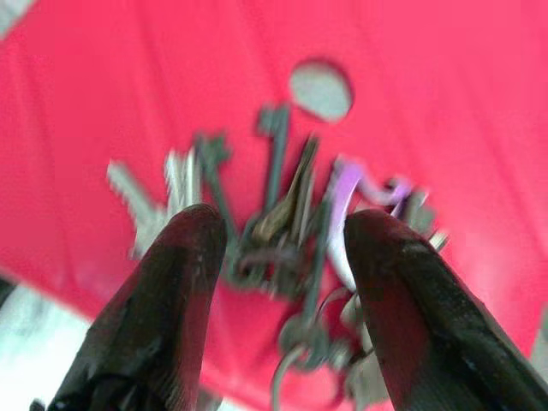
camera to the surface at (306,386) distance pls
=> Around 5.1in
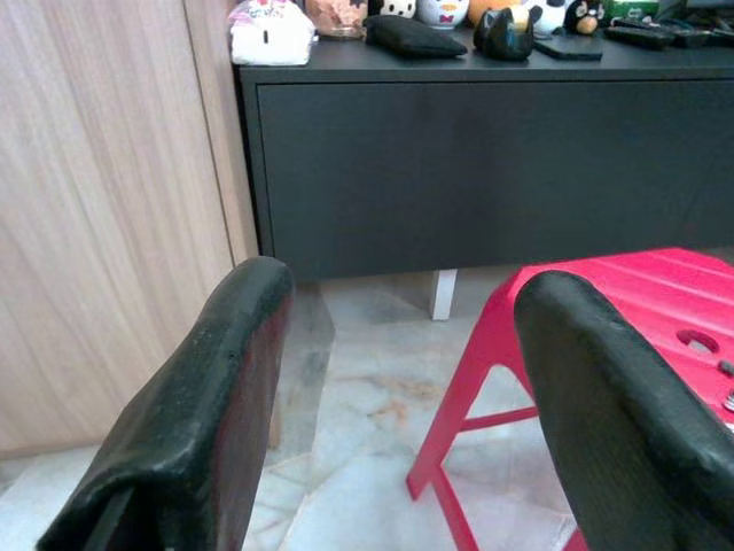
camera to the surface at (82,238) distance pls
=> Around 19.7in
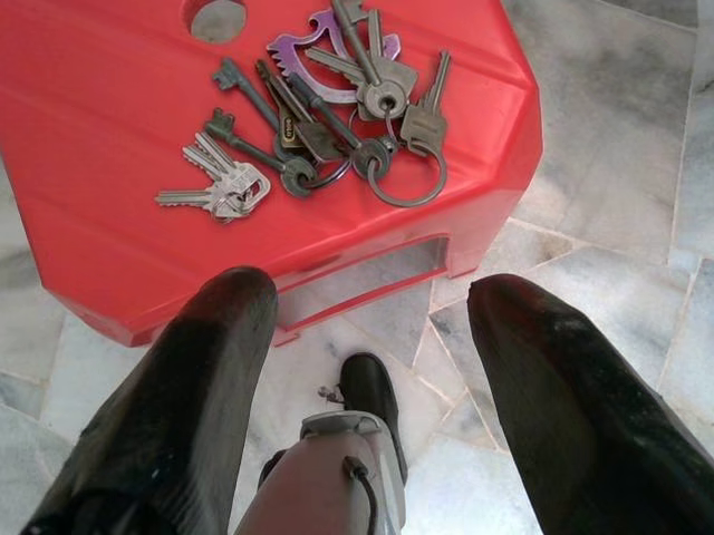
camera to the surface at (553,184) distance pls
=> Around 25.3in
